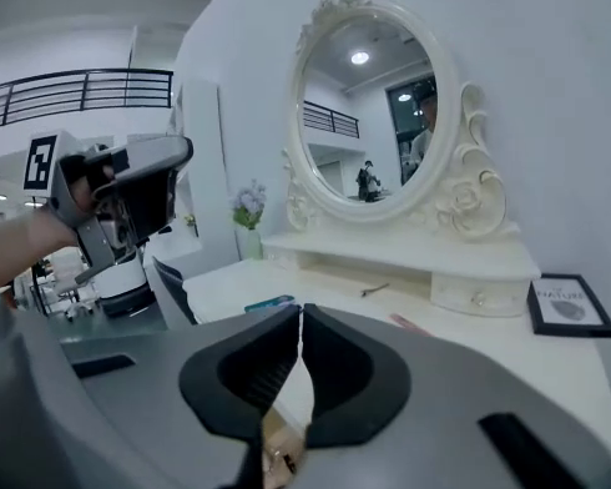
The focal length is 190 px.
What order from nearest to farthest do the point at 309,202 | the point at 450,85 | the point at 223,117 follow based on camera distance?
1. the point at 450,85
2. the point at 309,202
3. the point at 223,117

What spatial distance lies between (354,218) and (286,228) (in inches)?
13.76

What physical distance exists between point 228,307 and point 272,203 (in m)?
0.505

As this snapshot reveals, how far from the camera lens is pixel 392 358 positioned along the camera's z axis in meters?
0.061

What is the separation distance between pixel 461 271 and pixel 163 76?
4154mm

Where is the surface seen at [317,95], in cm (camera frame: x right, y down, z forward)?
(3.9, -48.8, 50.2)

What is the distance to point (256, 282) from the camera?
55.9 centimetres

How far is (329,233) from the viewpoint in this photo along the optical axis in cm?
60.3

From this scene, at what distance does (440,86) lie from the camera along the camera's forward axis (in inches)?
10.00

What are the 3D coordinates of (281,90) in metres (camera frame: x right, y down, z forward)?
(-0.097, -0.589, 0.576)

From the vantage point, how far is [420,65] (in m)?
0.271

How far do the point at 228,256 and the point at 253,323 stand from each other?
1.206m

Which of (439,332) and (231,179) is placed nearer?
(439,332)

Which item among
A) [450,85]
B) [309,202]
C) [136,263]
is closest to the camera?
[450,85]

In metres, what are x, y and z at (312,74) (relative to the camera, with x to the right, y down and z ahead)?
(0.023, -0.568, 0.478)

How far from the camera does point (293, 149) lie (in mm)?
595

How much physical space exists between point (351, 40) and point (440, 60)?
29.0 cm

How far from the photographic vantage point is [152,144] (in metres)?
0.128

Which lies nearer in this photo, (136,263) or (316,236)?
(316,236)

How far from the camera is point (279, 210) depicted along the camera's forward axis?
2.565 feet

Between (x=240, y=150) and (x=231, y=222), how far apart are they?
1.550 ft

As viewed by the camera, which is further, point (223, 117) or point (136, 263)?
point (136, 263)

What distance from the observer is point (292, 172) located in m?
0.635
